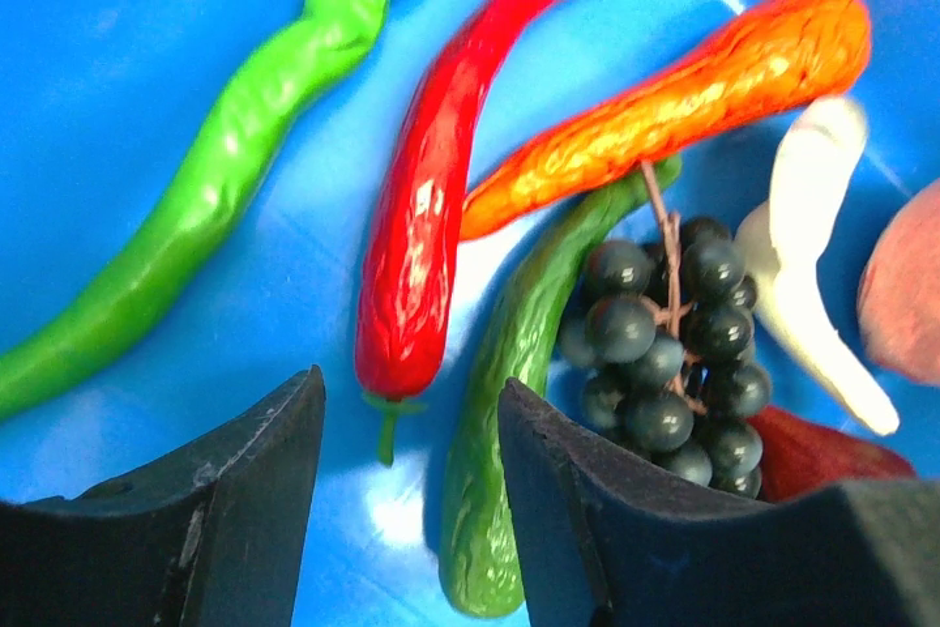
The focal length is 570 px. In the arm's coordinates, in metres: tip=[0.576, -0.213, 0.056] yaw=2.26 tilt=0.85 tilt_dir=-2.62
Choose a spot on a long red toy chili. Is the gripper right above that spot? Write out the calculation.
Long red toy chili: pixel (415, 227)
Going straight down, the gripper lands at: (403, 385)
Offset right in the picture ≈ 0.003 m
Offset up in the picture ≈ 0.043 m
Picture right, in the arm's axes = (cos(yaw), sin(yaw)) = (cos(2.26), sin(2.26)) = (-0.636, 0.772)
Picture up, in the arm's axes = (-sin(yaw), cos(yaw)) = (-0.772, -0.636)
Move = offset right · picture right + offset up · picture up = 0.003 · (-0.636, 0.772) + 0.043 · (-0.772, -0.636) = (-0.035, -0.025) m
New position = tip + move = (0.576, -0.213) + (-0.035, -0.025) = (0.541, -0.238) m
Distance to move = √((-0.035)² + (-0.025)²) = 0.043 m
Lined up (within 0.02 m)? 0.043 ≥ 0.02, so no
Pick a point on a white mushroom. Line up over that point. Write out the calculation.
White mushroom: pixel (785, 231)
Going straight down, the gripper lands at: (403, 385)
Offset right in the picture ≈ 0.109 m
Offset up in the picture ≈ 0.042 m
Picture right, in the arm's axes = (cos(yaw), sin(yaw)) = (cos(2.26), sin(2.26)) = (-0.636, 0.772)
Picture up, in the arm's axes = (-sin(yaw), cos(yaw)) = (-0.772, -0.636)
Move = offset right · picture right + offset up · picture up = 0.109 · (-0.636, 0.772) + 0.042 · (-0.772, -0.636) = (-0.102, 0.057) m
New position = tip + move = (0.576, -0.213) + (-0.102, 0.057) = (0.474, -0.156) m
Distance to move = √((-0.102)² + 0.057²) = 0.117 m
Lined up to begin with (within 0.02 m)? 0.117 ≥ 0.02, so no
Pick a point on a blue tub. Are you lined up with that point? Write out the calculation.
Blue tub: pixel (43, 101)
Going straight down, the gripper lands at: (403, 385)
Offset right in the picture ≈ -0.101 m
Offset up in the picture ≈ 0.082 m
Picture right, in the arm's axes = (cos(yaw), sin(yaw)) = (cos(2.26), sin(2.26)) = (-0.636, 0.772)
Picture up, in the arm's axes = (-sin(yaw), cos(yaw)) = (-0.772, -0.636)
Move = offset right · picture right + offset up · picture up = -0.101 · (-0.636, 0.772) + 0.082 · (-0.772, -0.636) = (0.001, -0.130) m
New position = tip + move = (0.576, -0.213) + (0.001, -0.130) = (0.577, -0.343) m
Distance to move = √(0.001² + (-0.130)²) = 0.130 m
Lined up (within 0.02 m)? 0.130 ≥ 0.02, so no
